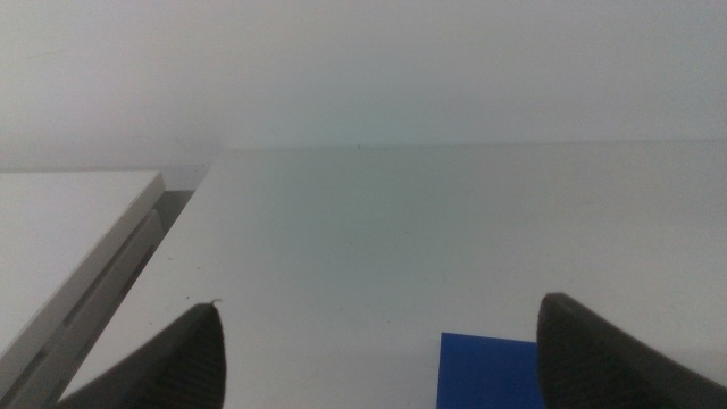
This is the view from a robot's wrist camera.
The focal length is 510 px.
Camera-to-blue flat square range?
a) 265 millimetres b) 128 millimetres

a) 265 millimetres

